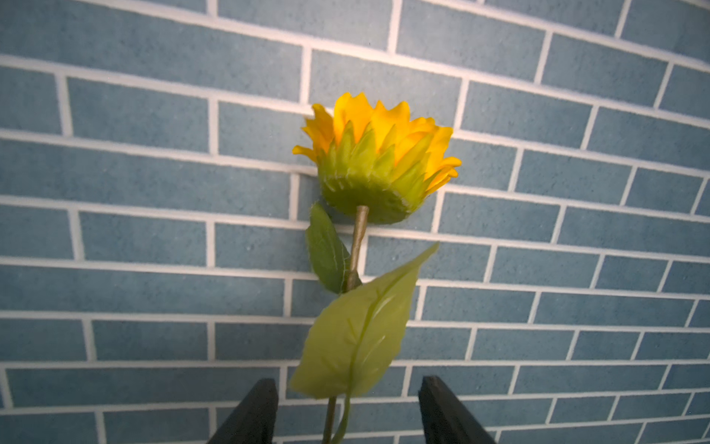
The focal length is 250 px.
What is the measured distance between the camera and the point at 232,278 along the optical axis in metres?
0.20

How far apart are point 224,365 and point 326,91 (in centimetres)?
23.1

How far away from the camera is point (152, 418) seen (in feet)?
0.69

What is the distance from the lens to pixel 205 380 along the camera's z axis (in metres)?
0.21

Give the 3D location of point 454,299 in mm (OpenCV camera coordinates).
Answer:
(95, 70, 240)

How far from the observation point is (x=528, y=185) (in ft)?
0.76

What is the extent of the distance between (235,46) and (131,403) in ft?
0.94

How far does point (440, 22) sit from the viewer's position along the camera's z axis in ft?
0.64

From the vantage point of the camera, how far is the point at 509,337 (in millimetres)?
259

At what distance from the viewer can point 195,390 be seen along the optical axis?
213 millimetres

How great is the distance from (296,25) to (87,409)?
33.7 centimetres

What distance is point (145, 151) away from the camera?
176 millimetres

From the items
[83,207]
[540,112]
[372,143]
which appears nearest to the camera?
[372,143]

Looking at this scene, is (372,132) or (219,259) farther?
(219,259)

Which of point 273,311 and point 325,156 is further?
point 273,311

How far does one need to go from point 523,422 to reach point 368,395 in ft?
0.65

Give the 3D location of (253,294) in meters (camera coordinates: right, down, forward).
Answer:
(-0.087, 0.058, 0.207)
